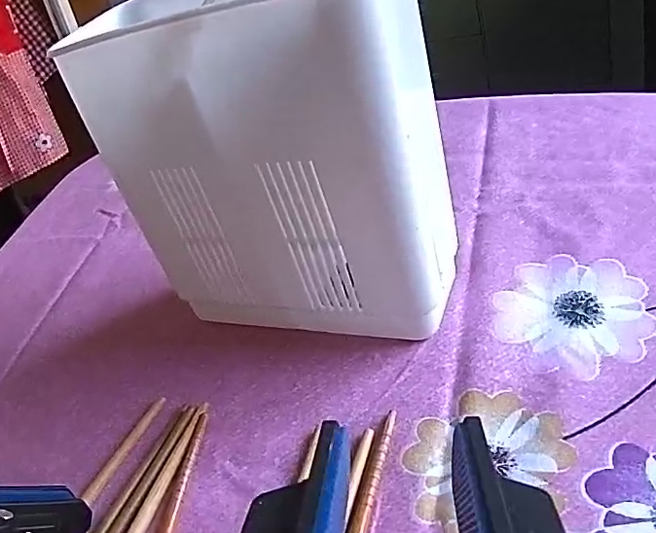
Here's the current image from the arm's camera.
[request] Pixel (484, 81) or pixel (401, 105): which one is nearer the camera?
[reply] pixel (401, 105)
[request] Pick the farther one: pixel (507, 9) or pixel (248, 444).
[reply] pixel (507, 9)
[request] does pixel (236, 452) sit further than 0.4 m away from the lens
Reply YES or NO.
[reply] NO
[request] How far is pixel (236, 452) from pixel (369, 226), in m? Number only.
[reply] 0.11
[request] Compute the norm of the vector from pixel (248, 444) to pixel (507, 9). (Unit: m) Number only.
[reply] 1.69
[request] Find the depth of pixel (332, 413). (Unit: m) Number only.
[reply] 0.24
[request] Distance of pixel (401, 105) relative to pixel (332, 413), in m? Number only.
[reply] 0.13
